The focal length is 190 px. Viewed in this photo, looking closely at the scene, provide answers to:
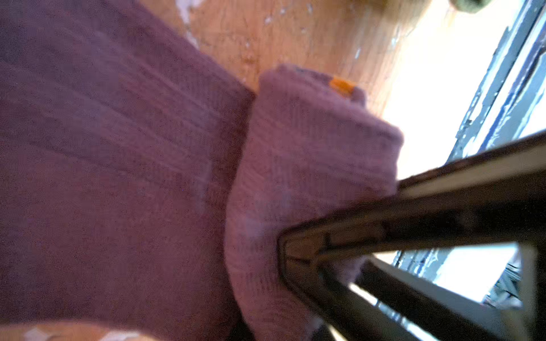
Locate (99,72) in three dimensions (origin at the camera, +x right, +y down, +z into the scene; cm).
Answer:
(-4.8, -2.3, 5.1)

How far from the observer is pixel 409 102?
0.359ft

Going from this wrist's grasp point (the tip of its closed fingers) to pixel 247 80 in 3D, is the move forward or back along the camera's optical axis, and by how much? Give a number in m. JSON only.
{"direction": "back", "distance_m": 0.026}

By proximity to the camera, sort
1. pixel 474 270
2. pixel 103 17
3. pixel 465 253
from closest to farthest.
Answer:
1. pixel 103 17
2. pixel 465 253
3. pixel 474 270

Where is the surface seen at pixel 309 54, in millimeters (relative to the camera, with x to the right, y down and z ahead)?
(13, -40, 75)

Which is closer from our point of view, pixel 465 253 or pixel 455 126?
pixel 455 126

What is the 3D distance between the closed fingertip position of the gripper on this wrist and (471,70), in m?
0.170

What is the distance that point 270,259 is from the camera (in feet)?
0.208

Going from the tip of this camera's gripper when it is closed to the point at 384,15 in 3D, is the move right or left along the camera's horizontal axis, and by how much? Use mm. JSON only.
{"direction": "right", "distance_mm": 47}

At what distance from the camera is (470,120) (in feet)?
0.505

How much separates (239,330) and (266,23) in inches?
3.73

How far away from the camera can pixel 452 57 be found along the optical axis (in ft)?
0.370

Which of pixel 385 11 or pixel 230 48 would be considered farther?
pixel 385 11

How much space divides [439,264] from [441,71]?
21.8 centimetres

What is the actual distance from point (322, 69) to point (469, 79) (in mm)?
121

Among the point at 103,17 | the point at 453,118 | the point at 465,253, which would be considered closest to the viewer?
the point at 103,17

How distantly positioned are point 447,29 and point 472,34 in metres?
0.027

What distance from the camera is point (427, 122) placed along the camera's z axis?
0.123 meters

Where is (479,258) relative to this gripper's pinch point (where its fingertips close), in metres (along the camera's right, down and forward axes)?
(0.319, 0.088, 0.207)

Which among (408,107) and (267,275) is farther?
(408,107)

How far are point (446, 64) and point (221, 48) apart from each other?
0.426 feet

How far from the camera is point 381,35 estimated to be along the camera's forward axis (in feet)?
0.282

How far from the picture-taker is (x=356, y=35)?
8.1 cm

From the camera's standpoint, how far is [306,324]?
0.060 m

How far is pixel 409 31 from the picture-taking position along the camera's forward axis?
92 millimetres

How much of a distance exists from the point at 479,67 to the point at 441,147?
53mm

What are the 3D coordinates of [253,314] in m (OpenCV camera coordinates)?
(-0.008, 0.046, 0.062)
